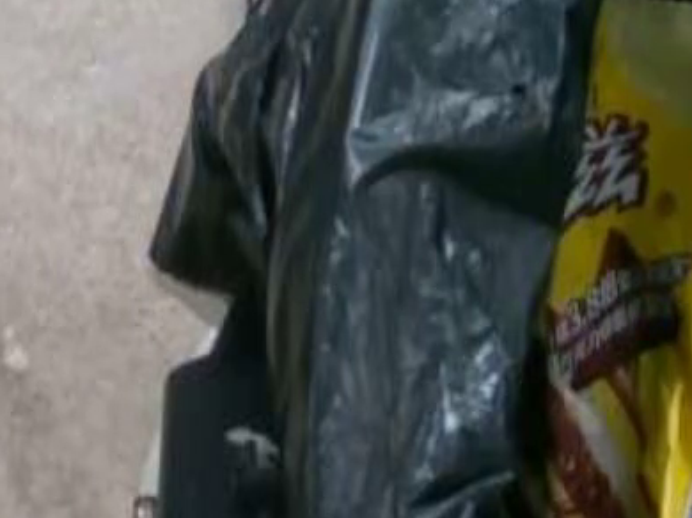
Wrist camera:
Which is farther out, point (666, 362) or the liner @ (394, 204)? Point (666, 362).
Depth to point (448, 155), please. 11.4 centimetres.
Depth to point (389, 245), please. 11.1 centimetres.
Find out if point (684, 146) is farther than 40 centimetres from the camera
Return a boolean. False
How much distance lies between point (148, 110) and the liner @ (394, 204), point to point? 58.1 centimetres.
